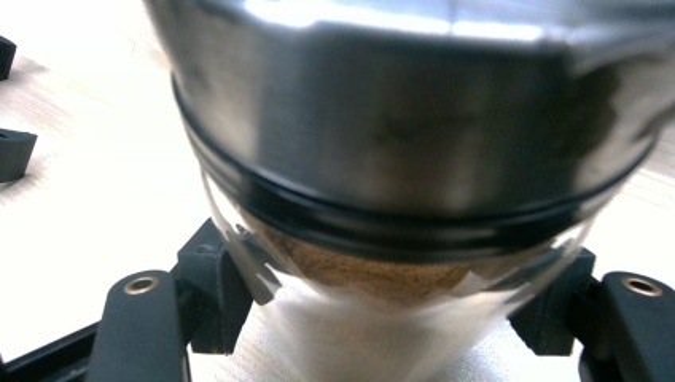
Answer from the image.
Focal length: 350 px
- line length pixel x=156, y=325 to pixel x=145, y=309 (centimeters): 0.5
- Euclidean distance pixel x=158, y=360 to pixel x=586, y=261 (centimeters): 8.4
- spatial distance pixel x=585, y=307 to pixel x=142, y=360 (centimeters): 8.2
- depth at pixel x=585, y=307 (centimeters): 7.1
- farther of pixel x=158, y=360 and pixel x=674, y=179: pixel x=674, y=179
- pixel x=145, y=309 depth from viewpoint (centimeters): 5.9
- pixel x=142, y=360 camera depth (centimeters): 5.0
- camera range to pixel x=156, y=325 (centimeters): 5.6
